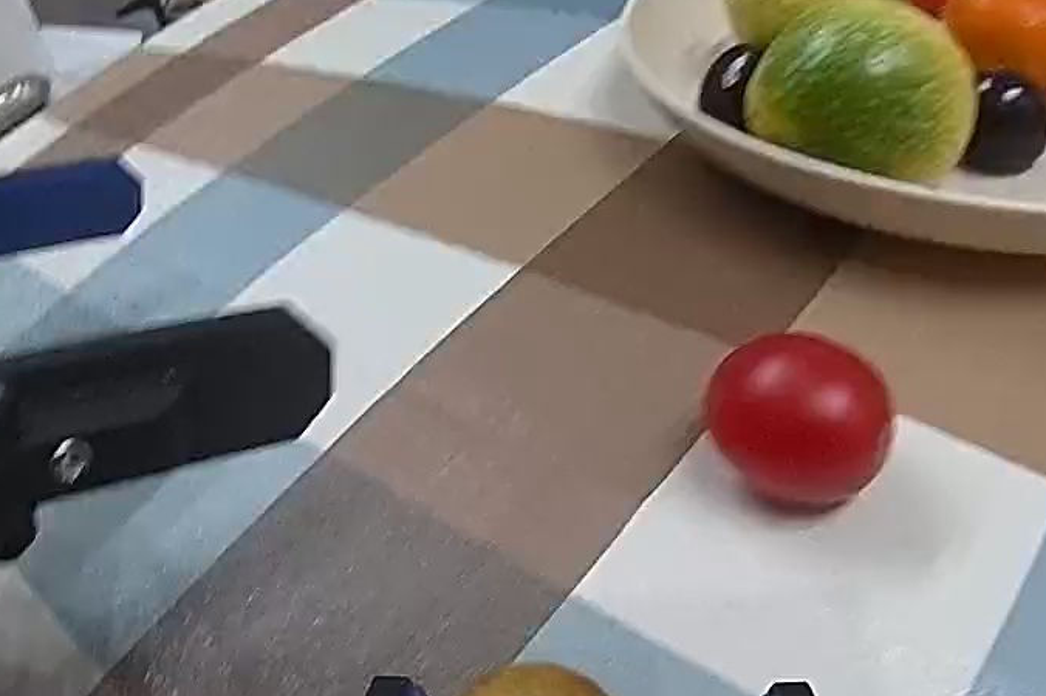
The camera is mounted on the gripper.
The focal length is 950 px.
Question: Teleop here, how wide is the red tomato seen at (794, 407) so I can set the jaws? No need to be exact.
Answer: 31 millimeters.

